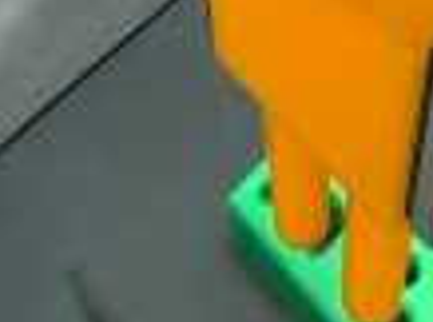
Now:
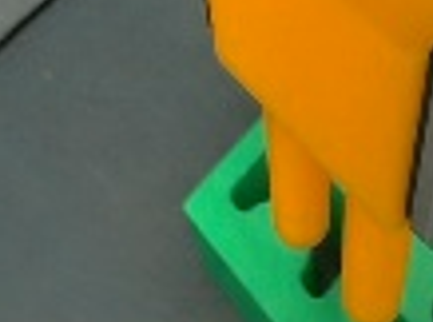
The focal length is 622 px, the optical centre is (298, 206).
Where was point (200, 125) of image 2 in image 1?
[228, 148]
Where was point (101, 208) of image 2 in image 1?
[158, 202]
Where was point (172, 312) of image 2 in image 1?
[212, 272]
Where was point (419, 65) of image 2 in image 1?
moved
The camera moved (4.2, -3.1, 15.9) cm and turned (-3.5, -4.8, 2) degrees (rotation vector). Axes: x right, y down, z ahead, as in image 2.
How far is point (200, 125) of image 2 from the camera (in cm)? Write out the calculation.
Same point in image 1: (228, 148)
Lens distortion: small, but non-square pixels can throw off triangulation
Estimated depth ≈ 37.6 cm
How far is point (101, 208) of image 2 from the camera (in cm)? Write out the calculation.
Same point in image 1: (158, 202)
Lens distortion: small
Without the rotation = (158, 202) rotated by (3.5, 4.8, -2) degrees = (211, 168)
Shift in x = 211 − 101 = 110 px
Pixels from centre = 211 − 298 = -87 px
Depth = (focal length × move right − pixels from centre × move ahead) / shift = (622 × 4.2 − (-87) × 15.9) / 110 = (2612.4 − (-1383.3)) / 110 = 3995.7 / 110 = 36.3 cm
